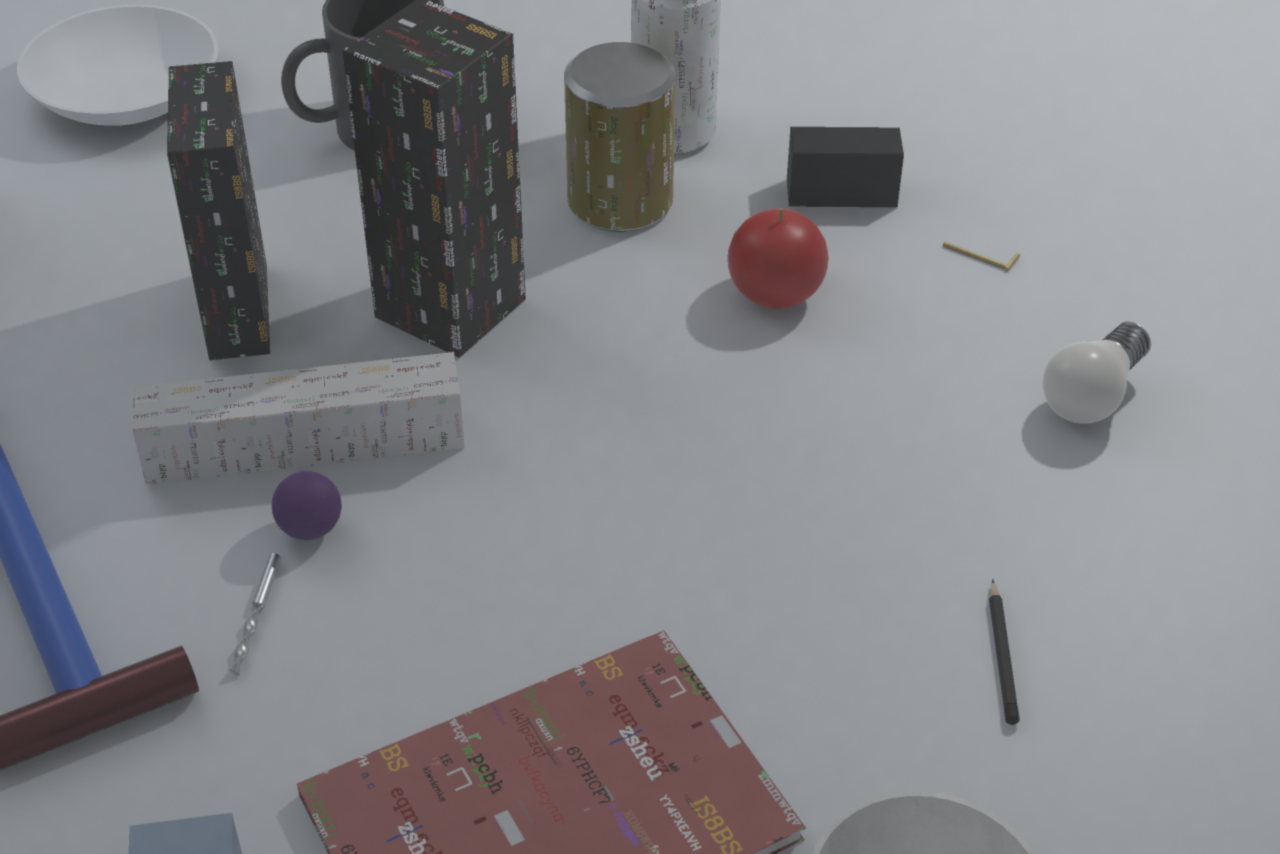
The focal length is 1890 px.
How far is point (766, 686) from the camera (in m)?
1.019
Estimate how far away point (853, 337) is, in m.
1.225
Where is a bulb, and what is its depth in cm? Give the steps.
Position in the image: (1094, 374)
Edges: (1087, 342), (1115, 409)
Apparent size = sqrt((1115 - 1087)^2 + (409 - 342)^2) = 73 px
Physical size: about 4.4 cm
Distance from the camera = focal length * physical size / apparent size = 1890 * 4.4 / 73 = 113.9 cm
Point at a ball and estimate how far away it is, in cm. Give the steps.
Position in the image: (306, 505)
Edges: (271, 505), (341, 505)
Apparent size = 341 - 271 = 70 px
Physical size: about 3.9 cm
Distance from the camera = focal length * physical size / apparent size = 1890 * 3.9 / 70 = 105.3 cm
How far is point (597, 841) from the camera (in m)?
0.935
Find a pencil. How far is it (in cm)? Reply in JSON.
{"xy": [1003, 657], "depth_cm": 102.5}
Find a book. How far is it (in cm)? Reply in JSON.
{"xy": [565, 773], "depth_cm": 96.4}
